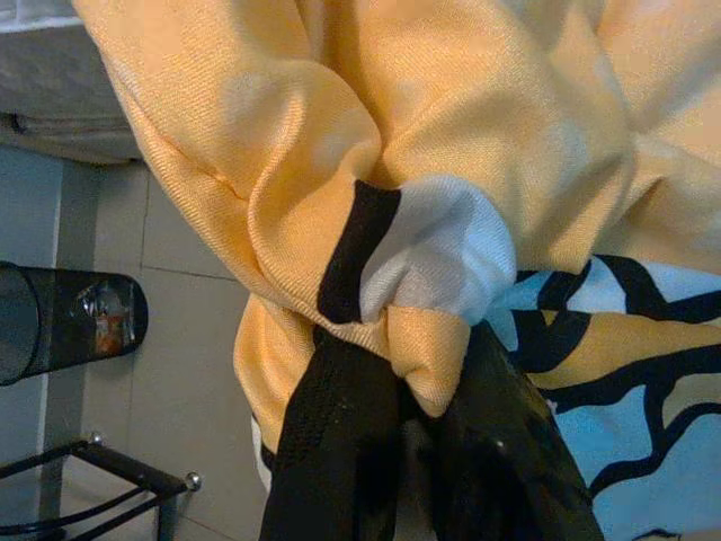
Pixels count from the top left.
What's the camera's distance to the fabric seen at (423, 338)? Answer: 63 mm
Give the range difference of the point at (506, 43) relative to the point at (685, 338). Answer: -32 mm
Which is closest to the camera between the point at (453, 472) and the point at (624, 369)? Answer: the point at (453, 472)
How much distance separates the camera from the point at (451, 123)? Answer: 74 mm
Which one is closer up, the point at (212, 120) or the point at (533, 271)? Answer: the point at (212, 120)
